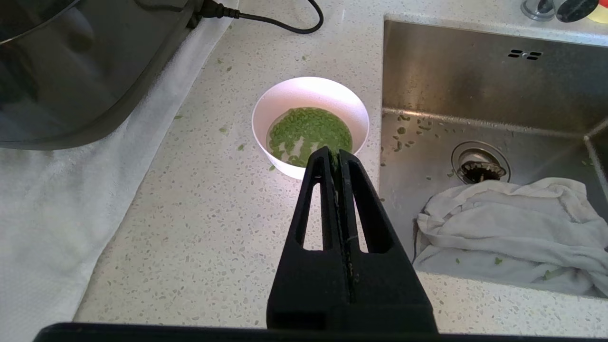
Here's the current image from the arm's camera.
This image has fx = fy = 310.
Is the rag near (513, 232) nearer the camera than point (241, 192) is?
no
